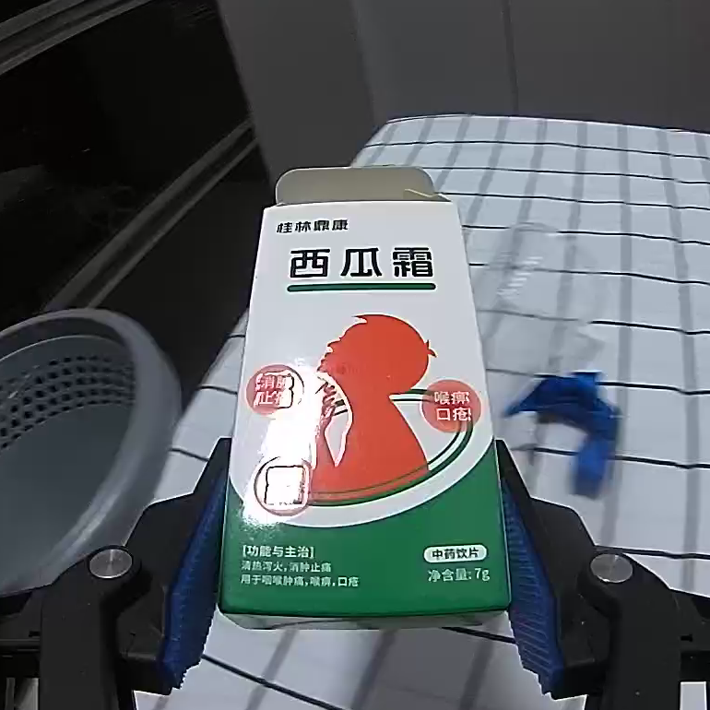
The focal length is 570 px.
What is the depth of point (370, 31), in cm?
119.1
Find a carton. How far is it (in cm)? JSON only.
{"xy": [364, 481], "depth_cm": 9.8}
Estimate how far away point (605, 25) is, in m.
0.983
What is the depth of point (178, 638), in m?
0.066
